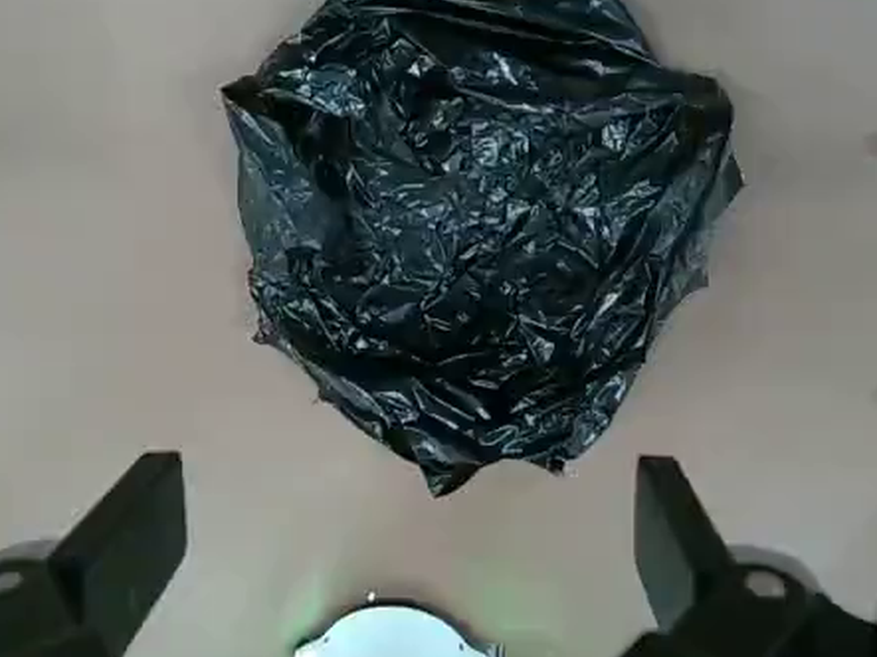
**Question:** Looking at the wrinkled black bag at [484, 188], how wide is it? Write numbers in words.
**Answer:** Three hundred twenty-three millimetres.

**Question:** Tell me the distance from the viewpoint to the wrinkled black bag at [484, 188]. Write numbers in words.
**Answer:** Five hundred forty-five millimetres.

